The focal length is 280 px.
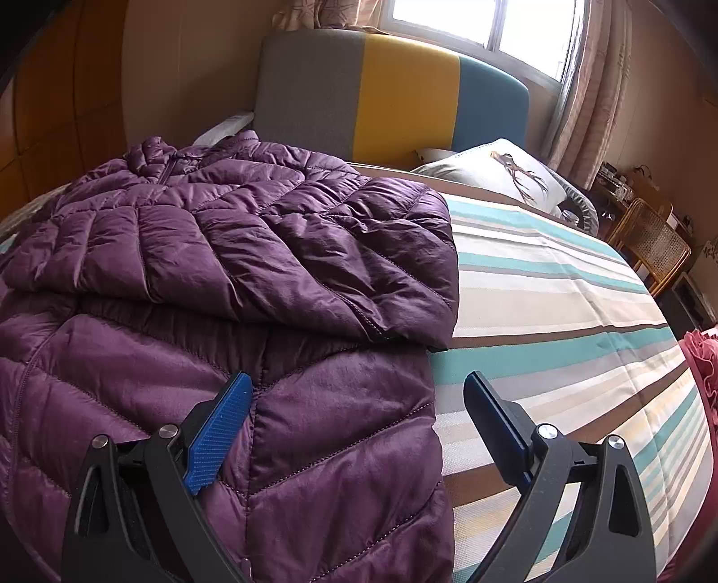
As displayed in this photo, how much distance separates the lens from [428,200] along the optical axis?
7.91 inches

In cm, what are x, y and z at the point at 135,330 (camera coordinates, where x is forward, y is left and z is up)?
(10.7, 11.4, -1.7)

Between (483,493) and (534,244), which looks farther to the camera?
(534,244)

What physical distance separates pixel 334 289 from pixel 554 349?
171mm

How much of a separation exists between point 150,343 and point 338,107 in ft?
3.18

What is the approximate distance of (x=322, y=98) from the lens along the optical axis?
76.8cm

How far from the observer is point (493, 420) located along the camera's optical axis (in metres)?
0.08

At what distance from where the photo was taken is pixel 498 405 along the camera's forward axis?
82 millimetres

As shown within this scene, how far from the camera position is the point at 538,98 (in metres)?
0.92

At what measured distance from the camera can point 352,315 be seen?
0.13 metres

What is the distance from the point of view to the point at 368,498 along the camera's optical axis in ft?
0.25

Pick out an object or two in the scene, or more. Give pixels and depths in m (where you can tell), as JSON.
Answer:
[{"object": "wicker chair", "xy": [651, 242]}, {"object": "striped bed", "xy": [561, 287], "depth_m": 0.229}, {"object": "white pillow", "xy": [498, 175], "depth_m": 0.601}]

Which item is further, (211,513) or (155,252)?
(155,252)

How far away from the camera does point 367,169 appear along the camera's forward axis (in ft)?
1.08

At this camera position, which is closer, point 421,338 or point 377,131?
point 421,338

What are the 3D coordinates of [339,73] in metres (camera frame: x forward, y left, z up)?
(0.721, 0.066, 0.775)

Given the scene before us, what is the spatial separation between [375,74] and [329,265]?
0.96 m

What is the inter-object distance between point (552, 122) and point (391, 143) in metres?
0.98
